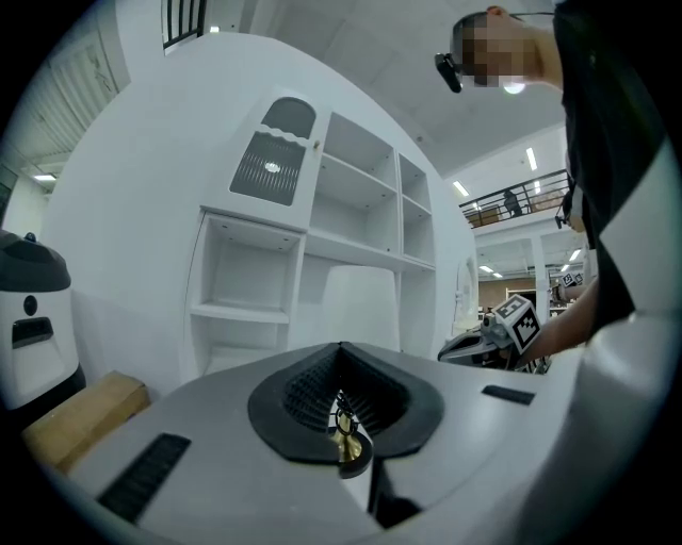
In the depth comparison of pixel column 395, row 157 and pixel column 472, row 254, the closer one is pixel column 395, row 157.
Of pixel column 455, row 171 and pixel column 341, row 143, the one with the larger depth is pixel column 455, row 171.
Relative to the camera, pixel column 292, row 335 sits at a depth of 41.7 cm.
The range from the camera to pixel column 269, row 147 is 41.5 cm.
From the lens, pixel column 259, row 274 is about 59.5 cm away.
